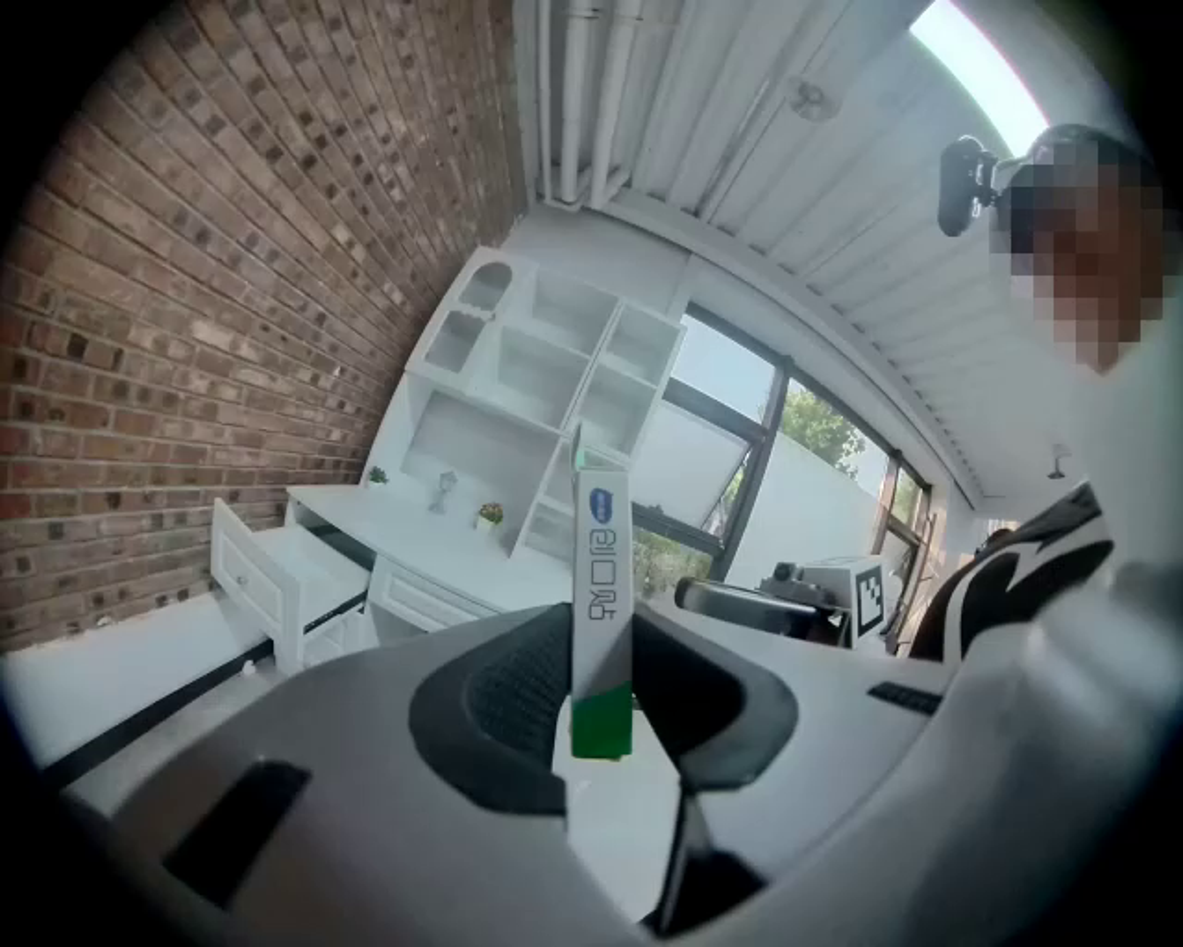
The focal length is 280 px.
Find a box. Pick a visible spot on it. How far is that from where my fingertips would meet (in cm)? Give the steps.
Where the fingertips would meet: pixel (615, 599), depth ≈ 11.0 cm
Box: pixel (599, 585), depth ≈ 9.6 cm
Ahead = object depth - fingertip depth = 9.6 - 11.0 = -1.4 cm
Right of the fingertips ≈ -0.7 cm
Down from the fingertips ≈ -1.2 cm
Total distance = √(ahead² + right² + down²) = √((-1.4)² + (-0.7)² + (-1.2)²) = 2.0 cm
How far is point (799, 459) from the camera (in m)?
1.874
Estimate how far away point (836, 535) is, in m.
1.914
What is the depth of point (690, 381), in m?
1.804
